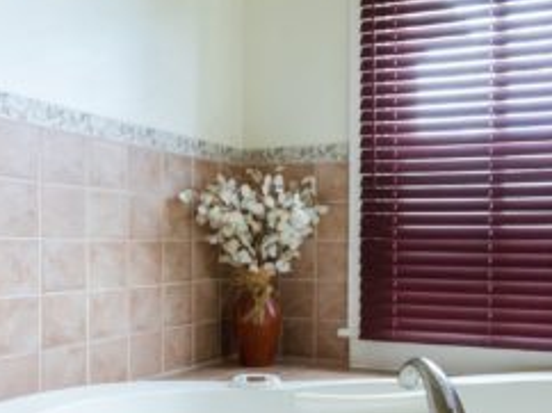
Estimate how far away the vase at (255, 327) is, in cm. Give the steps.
Edge pixels: (252, 298), (252, 367)
Physical span ≈ 22.9 cm
Apparent span = 367 - 298 = 69 px
Focal length ≈ 670 px
Depth = focal length · physical span / apparent span = 670 · 22.9 / 69 = 222.4 cm
